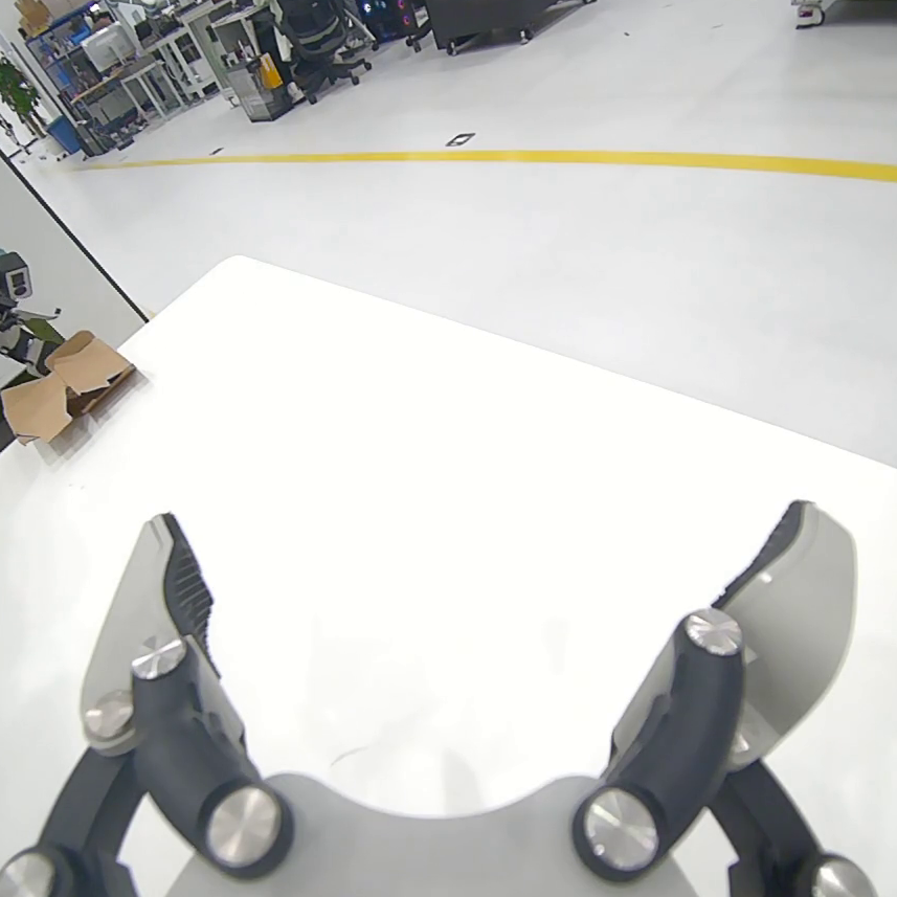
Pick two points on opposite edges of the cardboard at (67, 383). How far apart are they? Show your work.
Physical span ≈ 14.7 cm
Endpoints: (11, 428), (112, 348)
Apparent span = sqrt((112 - 11)^2 + (428 - 348)^2) = 129 px
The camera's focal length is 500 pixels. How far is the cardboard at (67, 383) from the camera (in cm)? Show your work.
Distance = focal length * physical span / apparent span = 500 * 14.7 / 129 = 57.0 cm
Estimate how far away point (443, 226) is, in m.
1.78
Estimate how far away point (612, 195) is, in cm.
159.5
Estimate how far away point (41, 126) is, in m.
3.48
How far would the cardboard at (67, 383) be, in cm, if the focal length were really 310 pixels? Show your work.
Distance = focal length * physical span / apparent span = 310 * 14.7 / 129 = 35.3 cm
